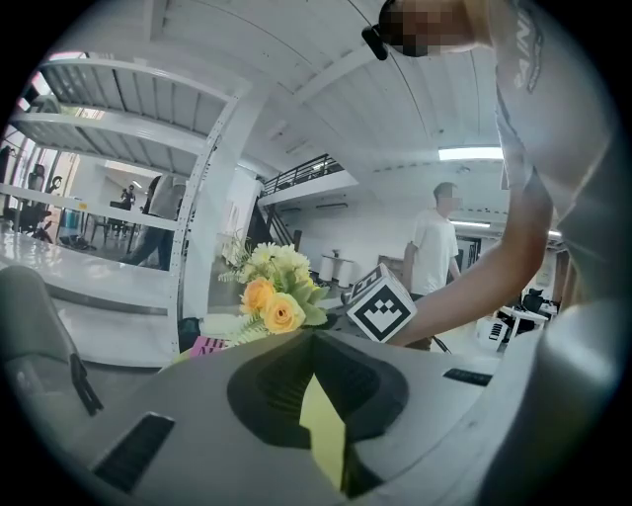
The point at [333, 134] appears at a camera distance of 1.9 m.
Looking at the point at [336, 266] and the point at [251, 141], what sits nearer the lens is the point at [336, 266].
The point at [336, 266] and the point at [251, 141] are 6.6 m apart.
The point at [266, 210] is farther from the camera than the point at [361, 203] by 1.6 m.
In camera coordinates, the point at [356, 173] has a depth of 2.6 m.
Looking through the camera, the point at [273, 224] is about 5.3 m away.
Between the point at [361, 203] and the point at [356, 173], the distance is 1.7 m.
